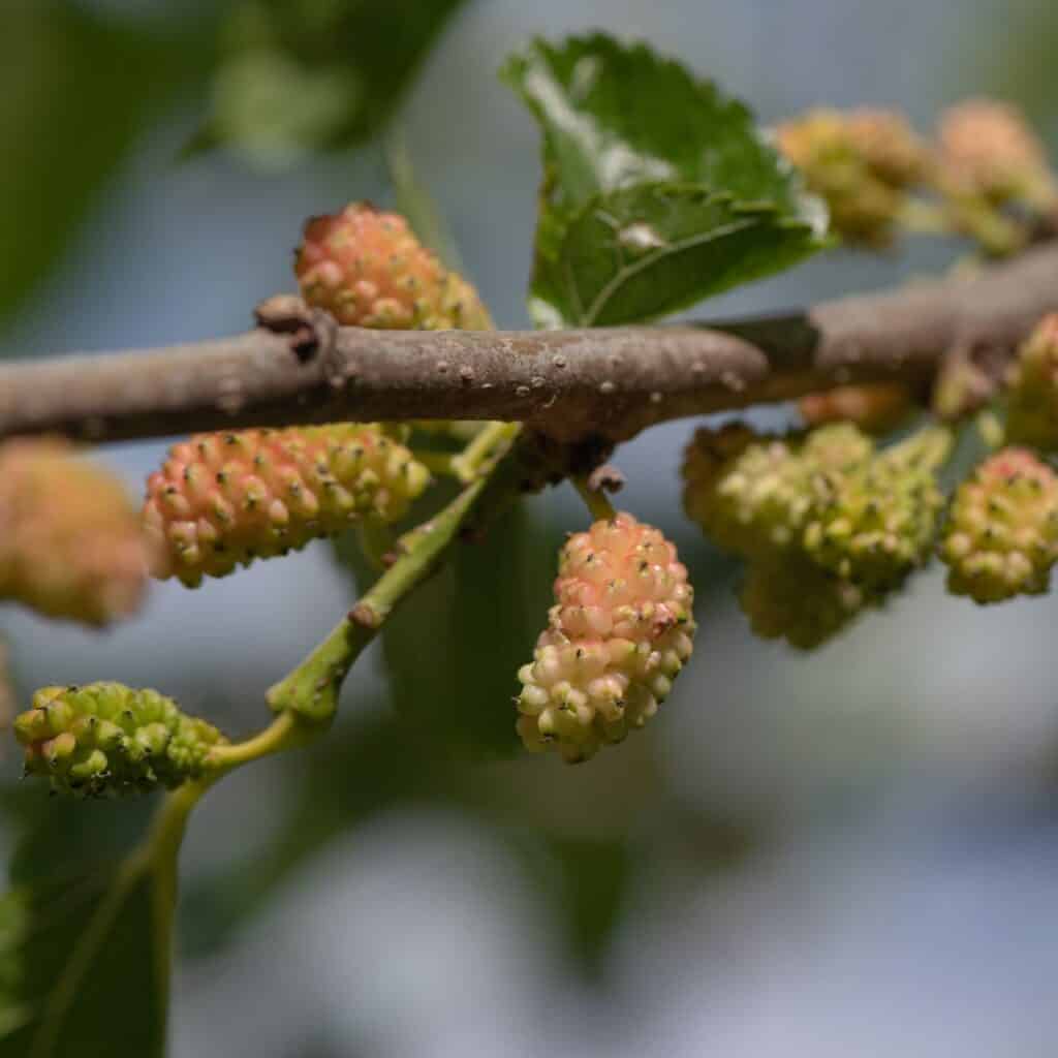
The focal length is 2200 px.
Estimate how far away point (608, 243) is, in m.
0.192
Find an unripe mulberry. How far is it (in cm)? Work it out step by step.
Position in the image: (271, 493)
Opposite edges: (146, 525), (414, 459)
Span in pixels = √((414 - 146)² + (525 - 459)²) = 276 px
Actual span ≈ 2.2 cm
Distance from the camera = focal length × actual span / span in pixels = 2200 × 2.2 / 276 = 17.5 cm
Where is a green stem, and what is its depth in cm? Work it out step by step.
Position in the image: (377, 605)
Opposite edges: (227, 751), (517, 428)
Span in pixels = √((517 - 227)² + (751 - 428)²) = 434 px
Actual span ≈ 3.4 cm
Distance from the camera = focal length × actual span / span in pixels = 2200 × 3.4 / 434 = 17.2 cm
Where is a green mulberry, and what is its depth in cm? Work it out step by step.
Position in the image: (112, 740)
Opposite edges: (16, 732), (221, 742)
Span in pixels = √((221 - 16)² + (742 - 732)²) = 205 px
Actual span ≈ 1.5 cm
Distance from the camera = focal length × actual span / span in pixels = 2200 × 1.5 / 205 = 16.1 cm
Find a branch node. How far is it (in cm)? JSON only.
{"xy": [298, 324], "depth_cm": 14.7}
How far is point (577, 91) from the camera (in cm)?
21.1
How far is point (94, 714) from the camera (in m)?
0.159
